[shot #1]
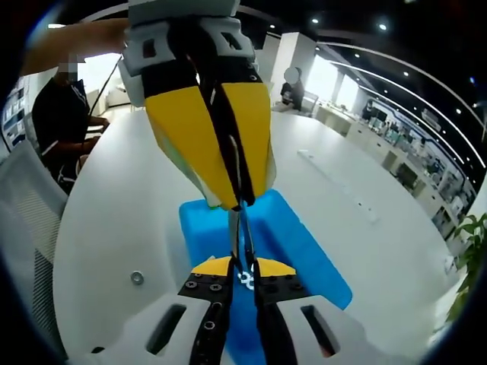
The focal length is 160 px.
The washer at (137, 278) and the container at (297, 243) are 188 mm apart.
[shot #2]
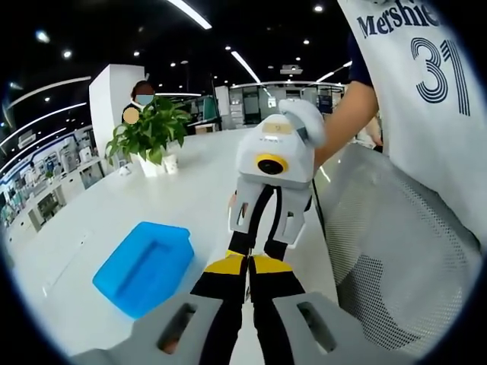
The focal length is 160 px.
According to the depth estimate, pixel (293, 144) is 121 mm from the camera.
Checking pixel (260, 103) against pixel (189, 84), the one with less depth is pixel (189, 84).
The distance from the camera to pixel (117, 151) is 479 mm.
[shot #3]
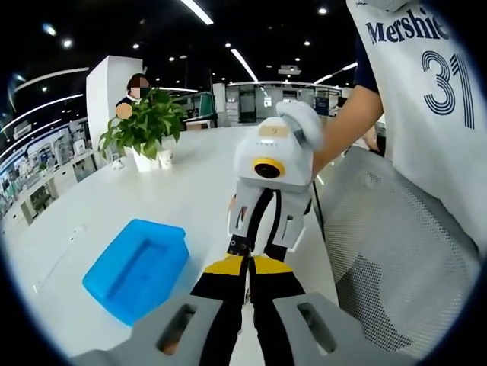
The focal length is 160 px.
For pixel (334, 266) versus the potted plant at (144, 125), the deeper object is the potted plant at (144, 125).
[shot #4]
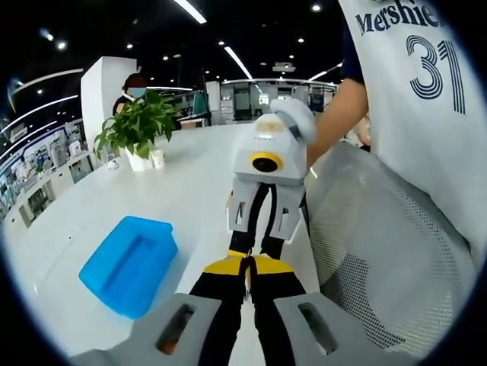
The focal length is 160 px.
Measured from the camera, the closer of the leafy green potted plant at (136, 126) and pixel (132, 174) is the leafy green potted plant at (136, 126).
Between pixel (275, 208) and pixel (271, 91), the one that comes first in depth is pixel (275, 208).
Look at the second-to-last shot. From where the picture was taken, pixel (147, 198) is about 405 mm away.
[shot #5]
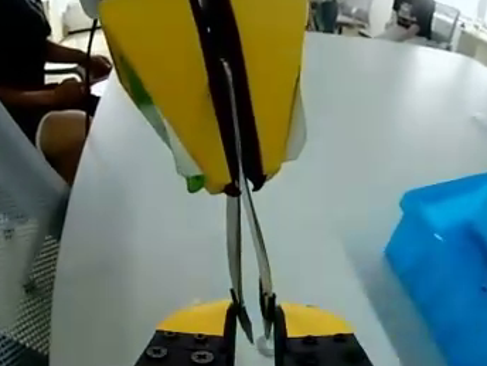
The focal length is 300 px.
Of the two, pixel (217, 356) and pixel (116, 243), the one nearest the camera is pixel (217, 356).
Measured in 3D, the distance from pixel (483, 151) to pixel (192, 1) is 430 mm.
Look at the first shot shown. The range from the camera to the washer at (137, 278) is 127 mm.
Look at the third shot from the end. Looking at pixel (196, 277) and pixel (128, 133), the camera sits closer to pixel (196, 277).
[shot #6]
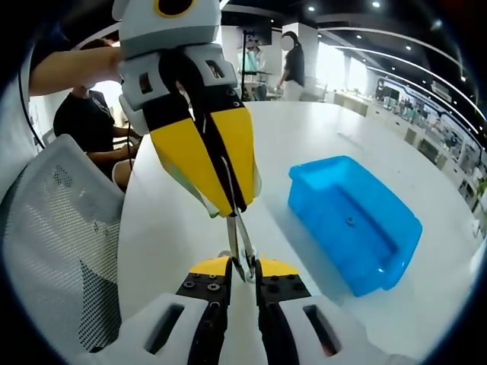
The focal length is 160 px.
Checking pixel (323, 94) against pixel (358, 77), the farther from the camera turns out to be pixel (358, 77).
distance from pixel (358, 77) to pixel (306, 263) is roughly 5700 mm
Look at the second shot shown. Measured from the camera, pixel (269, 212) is 352 mm away.
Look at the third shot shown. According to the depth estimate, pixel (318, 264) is 210 mm from the camera.
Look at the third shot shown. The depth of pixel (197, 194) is 423 mm.
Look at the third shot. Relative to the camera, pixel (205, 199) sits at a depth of 397 mm.
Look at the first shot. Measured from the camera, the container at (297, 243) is 173 mm away.
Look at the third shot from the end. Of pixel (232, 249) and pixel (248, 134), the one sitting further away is pixel (232, 249).
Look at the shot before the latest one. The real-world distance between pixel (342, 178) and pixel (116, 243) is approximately 195 mm.
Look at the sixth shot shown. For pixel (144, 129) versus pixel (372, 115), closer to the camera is pixel (144, 129).
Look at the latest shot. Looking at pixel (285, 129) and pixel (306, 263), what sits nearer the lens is pixel (306, 263).
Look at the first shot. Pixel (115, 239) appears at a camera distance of 150 mm.
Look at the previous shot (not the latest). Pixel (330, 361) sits 69 mm from the camera.
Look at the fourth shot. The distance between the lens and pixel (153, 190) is 446 mm.
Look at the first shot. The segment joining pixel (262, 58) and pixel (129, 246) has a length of 4484 mm.
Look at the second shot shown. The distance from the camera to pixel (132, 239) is 231 mm.
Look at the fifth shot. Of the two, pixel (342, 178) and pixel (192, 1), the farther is pixel (342, 178).
